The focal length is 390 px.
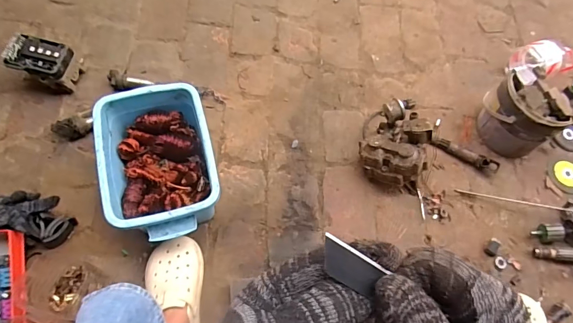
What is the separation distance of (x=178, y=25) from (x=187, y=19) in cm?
2.7

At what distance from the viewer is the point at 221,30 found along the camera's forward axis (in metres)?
1.027

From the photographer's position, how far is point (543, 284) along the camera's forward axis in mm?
797

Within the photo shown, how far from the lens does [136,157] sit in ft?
2.568

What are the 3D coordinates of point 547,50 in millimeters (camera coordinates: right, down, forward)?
(636, -271, 931)

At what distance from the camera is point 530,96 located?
804 mm

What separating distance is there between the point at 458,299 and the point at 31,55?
0.968m

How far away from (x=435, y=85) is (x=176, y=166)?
0.670m

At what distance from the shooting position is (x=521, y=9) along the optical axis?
1.104 metres

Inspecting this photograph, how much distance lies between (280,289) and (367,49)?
0.916m

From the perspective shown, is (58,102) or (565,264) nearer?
(565,264)

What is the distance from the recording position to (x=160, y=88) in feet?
2.504

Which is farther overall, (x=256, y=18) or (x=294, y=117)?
(x=256, y=18)

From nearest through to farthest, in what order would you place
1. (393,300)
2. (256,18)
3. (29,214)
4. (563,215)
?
(393,300), (29,214), (563,215), (256,18)

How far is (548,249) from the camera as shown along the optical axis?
802 millimetres

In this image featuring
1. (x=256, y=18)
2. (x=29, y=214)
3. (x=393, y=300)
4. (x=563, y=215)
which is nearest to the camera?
(x=393, y=300)

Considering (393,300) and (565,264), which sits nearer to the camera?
(393,300)

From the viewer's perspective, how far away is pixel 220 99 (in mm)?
940

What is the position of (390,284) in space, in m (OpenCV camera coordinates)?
(0.052, 0.061, 0.188)

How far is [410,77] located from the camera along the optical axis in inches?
39.42

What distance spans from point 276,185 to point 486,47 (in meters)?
0.693

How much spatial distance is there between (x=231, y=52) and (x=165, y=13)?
0.672ft

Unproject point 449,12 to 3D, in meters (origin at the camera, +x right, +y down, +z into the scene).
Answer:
(0.462, -0.422, 1.098)
